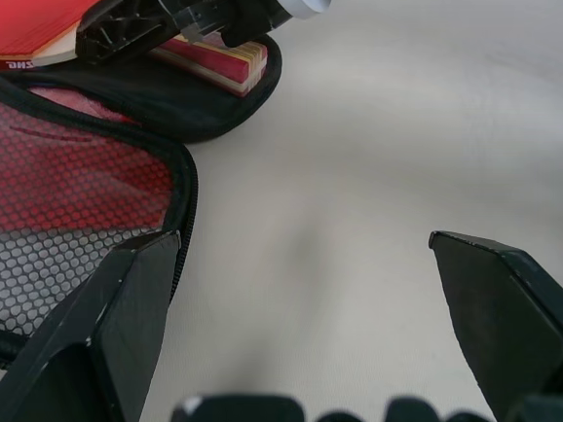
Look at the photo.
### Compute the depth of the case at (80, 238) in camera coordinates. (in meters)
0.16 meters

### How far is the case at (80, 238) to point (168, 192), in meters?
0.04 meters

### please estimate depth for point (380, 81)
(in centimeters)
25 centimeters

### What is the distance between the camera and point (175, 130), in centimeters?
20 centimeters

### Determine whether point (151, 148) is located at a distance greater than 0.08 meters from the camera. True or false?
true

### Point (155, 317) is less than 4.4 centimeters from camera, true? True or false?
false

